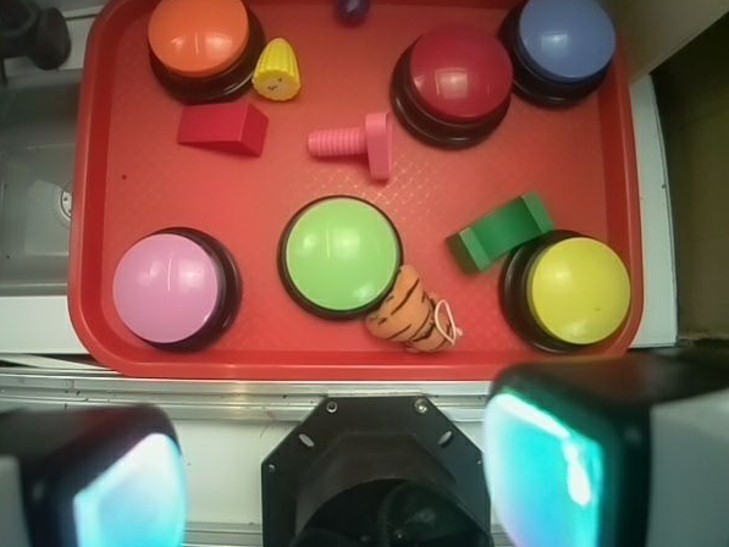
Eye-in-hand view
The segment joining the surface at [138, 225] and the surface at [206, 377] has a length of 124 mm.
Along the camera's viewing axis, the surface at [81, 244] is 272 mm out.
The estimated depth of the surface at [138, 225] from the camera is 286 mm.
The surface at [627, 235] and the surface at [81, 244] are 401 mm apart.
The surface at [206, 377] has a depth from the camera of 273 mm.
